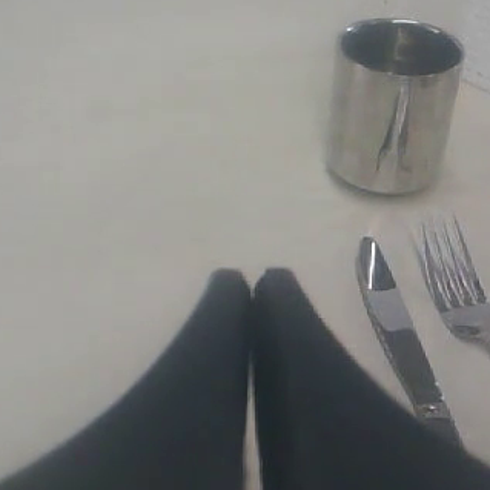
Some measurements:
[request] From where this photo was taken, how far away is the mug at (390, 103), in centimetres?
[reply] 39 centimetres
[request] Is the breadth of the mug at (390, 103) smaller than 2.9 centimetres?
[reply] No
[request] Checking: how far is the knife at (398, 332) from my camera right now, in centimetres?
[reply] 34 centimetres
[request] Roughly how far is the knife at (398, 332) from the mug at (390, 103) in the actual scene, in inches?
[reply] 5 inches
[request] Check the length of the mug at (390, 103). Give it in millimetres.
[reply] 105 millimetres
